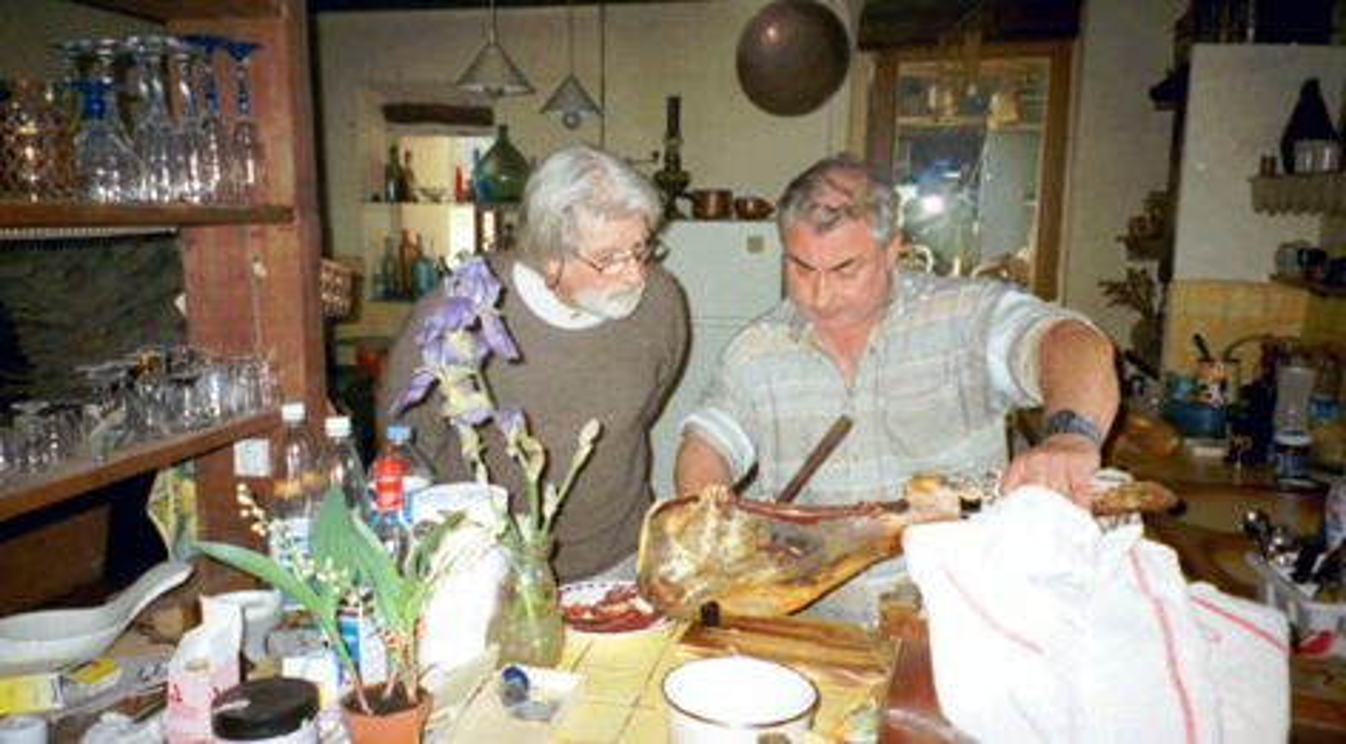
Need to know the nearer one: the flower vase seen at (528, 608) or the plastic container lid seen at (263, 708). The plastic container lid.
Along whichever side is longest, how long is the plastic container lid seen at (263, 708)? 0.091 metres.
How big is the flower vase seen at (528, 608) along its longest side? 0.130 metres.
